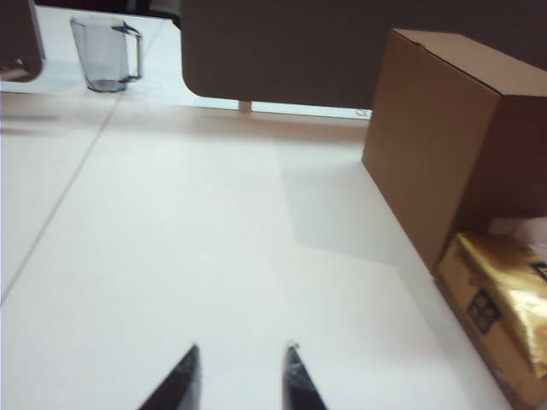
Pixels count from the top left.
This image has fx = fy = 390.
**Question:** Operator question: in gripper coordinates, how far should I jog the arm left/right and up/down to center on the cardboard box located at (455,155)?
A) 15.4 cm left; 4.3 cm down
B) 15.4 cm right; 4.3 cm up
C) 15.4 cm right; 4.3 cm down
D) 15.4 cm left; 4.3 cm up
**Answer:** C) 15.4 cm right; 4.3 cm down

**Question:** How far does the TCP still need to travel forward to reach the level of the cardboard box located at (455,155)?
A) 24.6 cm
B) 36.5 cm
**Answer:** A) 24.6 cm

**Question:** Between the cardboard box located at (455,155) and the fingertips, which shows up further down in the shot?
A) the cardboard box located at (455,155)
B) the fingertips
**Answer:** B) the fingertips

